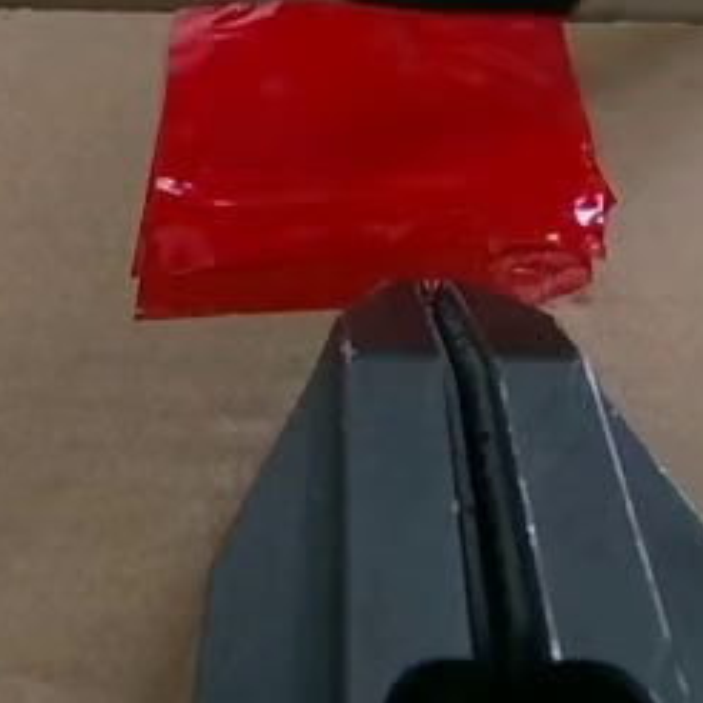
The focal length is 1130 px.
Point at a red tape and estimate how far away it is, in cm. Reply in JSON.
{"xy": [347, 150], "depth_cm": 12.3}
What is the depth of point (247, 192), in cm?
11.8
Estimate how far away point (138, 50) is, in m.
0.134
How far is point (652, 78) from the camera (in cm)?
13.5
